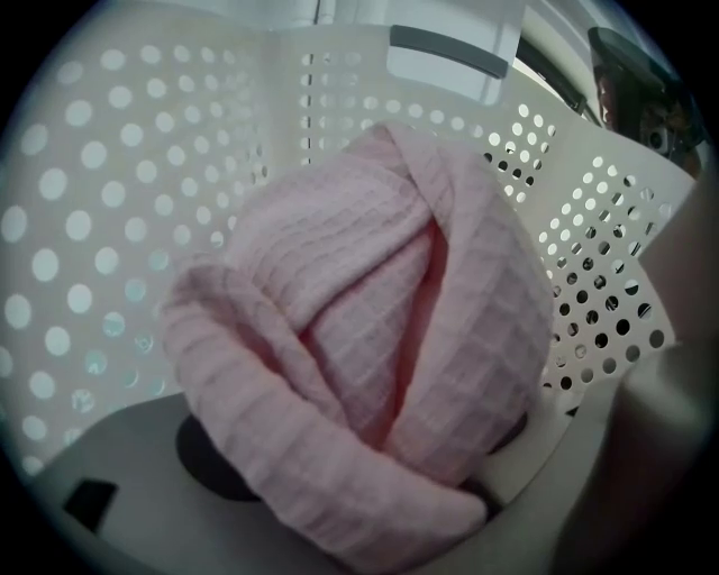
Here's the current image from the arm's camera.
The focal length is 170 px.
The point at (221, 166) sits 17.7 in from the camera.
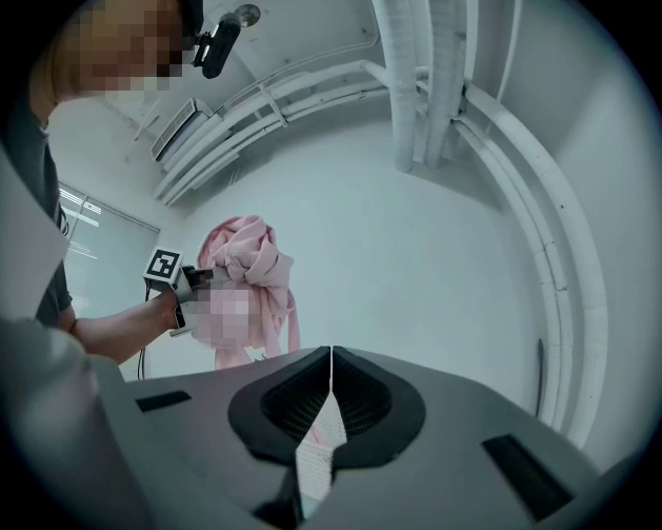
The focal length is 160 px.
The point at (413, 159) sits 35.7 in from the camera.
